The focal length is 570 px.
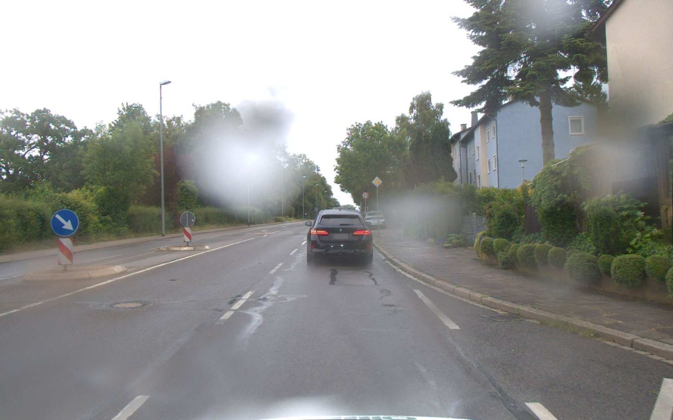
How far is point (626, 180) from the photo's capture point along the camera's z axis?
421 inches

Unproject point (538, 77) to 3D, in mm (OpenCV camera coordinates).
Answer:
(8055, -5032, 23163)

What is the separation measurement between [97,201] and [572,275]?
3162 centimetres

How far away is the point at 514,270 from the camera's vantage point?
42.2ft

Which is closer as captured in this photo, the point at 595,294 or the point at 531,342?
the point at 531,342

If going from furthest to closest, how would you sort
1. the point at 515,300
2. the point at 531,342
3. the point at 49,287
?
1. the point at 49,287
2. the point at 515,300
3. the point at 531,342

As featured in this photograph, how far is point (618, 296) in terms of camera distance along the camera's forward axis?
9.20 meters

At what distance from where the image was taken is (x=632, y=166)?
10.6 meters

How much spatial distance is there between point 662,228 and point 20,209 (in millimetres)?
24849

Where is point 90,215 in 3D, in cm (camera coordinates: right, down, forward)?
(-1336, 42, 3010)

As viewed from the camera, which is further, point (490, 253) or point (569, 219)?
point (490, 253)

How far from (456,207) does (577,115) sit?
103 feet

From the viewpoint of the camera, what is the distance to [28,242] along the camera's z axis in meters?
25.1

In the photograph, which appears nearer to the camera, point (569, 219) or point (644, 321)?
point (644, 321)

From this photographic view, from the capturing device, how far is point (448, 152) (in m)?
54.9

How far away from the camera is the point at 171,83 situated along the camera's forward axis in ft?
130

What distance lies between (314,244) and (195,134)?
56.5 meters

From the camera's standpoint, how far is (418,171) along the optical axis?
57.4m

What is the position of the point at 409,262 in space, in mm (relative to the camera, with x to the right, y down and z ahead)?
(1839, 1448, 15302)

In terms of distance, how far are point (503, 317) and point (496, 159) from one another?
4185cm

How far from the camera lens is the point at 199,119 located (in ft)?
227

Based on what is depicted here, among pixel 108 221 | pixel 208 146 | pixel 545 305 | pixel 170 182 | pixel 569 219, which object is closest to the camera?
pixel 545 305

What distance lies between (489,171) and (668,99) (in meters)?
37.6
